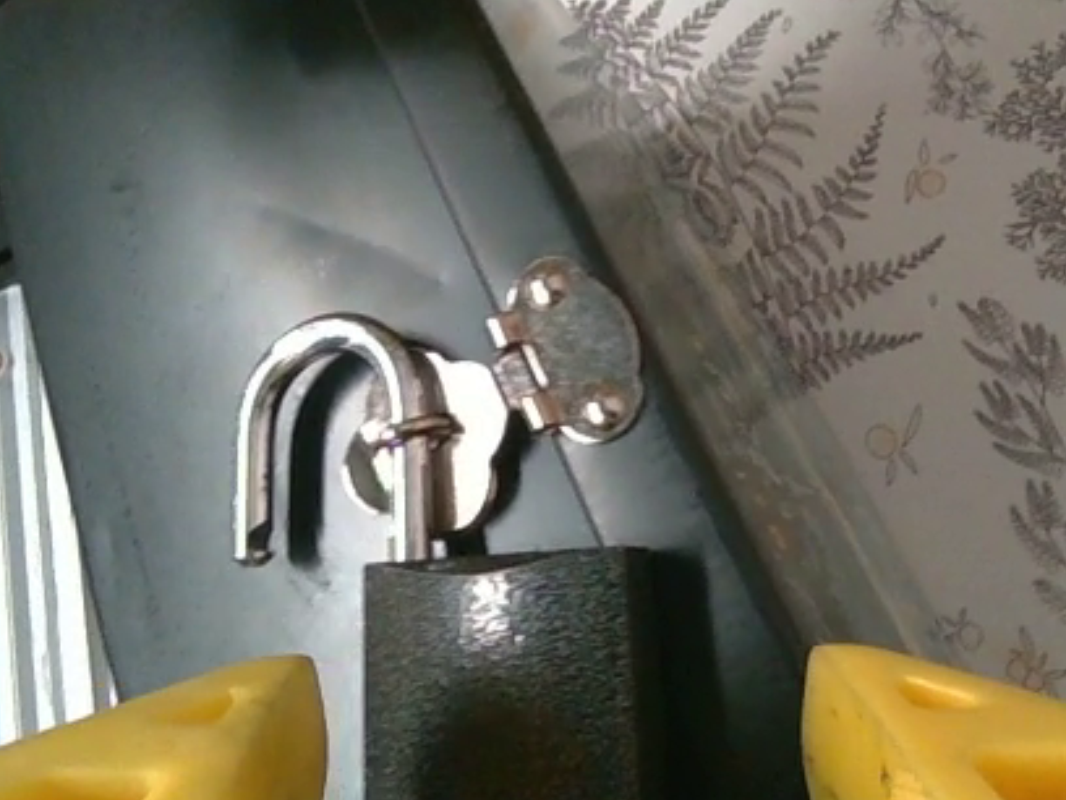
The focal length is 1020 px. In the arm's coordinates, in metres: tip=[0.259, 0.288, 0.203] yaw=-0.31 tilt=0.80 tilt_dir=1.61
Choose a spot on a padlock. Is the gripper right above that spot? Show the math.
Padlock: at (505, 662)
Going straight down, the gripper lands at: (576, 696)
Gap right in the image ≈ -0.007 m
Gap up in the image ≈ 0.003 m
Image right, in the arm's axes = (cos(yaw), sin(yaw)) = (cos(-0.31), sin(-0.31)) = (0.952, -0.305)
Image up, in the arm's axes = (-sin(yaw), cos(yaw)) = (0.305, 0.952)
Move = gap right × image right + gap up × image up = -0.007 × (0.952, -0.305) + 0.003 × (0.305, 0.952) = (-0.006, 0.005) m
Goal = tip + move = (0.259, 0.288) + (-0.006, 0.005) = (0.253, 0.293) m
Distance to move = √((-0.006)² + 0.005²) = 0.008 m
Lined up (within 0.02 m)? 0.008 < 0.02, so yes
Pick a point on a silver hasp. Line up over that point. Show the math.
Silver hasp: at (573, 354)
Going straight down, the gripper lands at: (576, 696)
Gap right in the image ≈ -0.001 m
Gap up in the image ≈ 0.035 m
Image right, in the arm's axes = (cos(yaw), sin(yaw)) = (cos(-0.31), sin(-0.31)) = (0.952, -0.305)
Image up, in the arm's axes = (-sin(yaw), cos(yaw)) = (0.305, 0.952)
Move = gap right × image right + gap up × image up = -0.001 × (0.952, -0.305) + 0.035 × (0.305, 0.952) = (0.010, 0.034) m
Goal = tip + move = (0.259, 0.288) + (0.010, 0.034) = (0.269, 0.322) m
Distance to move = √(0.010² + 0.034²) = 0.035 m
Lined up before the move (within 0.02 m)? 0.035 ≥ 0.02, so no
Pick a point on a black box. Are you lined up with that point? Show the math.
Black box: at (150, 207)
Going straight down, the gripper lands at: (576, 696)
Gap right in the image ≈ -0.070 m
Gap up in the image ≈ 0.067 m
Image right, in the arm's axes = (cos(yaw), sin(yaw)) = (cos(-0.31), sin(-0.31)) = (0.952, -0.305)
Image up, in the arm's axes = (-sin(yaw), cos(yaw)) = (0.305, 0.952)
Move = gap right × image right + gap up × image up = -0.070 × (0.952, -0.305) + 0.067 × (0.305, 0.952) = (-0.046, 0.085) m
Goal = tip + move = (0.259, 0.288) + (-0.046, 0.085) = (0.213, 0.373) m
Distance to move = √((-0.046)² + 0.085²) = 0.097 m
Lined up (within 0.02 m)? 0.097 ≥ 0.02, so no
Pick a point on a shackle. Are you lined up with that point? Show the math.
Shackle: at (259, 424)
Going straight down, the gripper lands at: (576, 696)
Gap right in the image ≈ -0.042 m
Gap up in the image ≈ 0.031 m
Image right, in the arm's axes = (cos(yaw), sin(yaw)) = (cos(-0.31), sin(-0.31)) = (0.952, -0.305)
Image up, in the arm's axes = (-sin(yaw), cos(yaw)) = (0.305, 0.952)
Move = gap right × image right + gap up × image up = -0.042 × (0.952, -0.305) + 0.031 × (0.305, 0.952) = (-0.031, 0.042) m
Goal = tip + move = (0.259, 0.288) + (-0.031, 0.042) = (0.228, 0.330) m
Distance to move = √((-0.031)² + 0.042²) = 0.052 m
Lined up (within 0.02 m)? 0.052 ≥ 0.02, so no
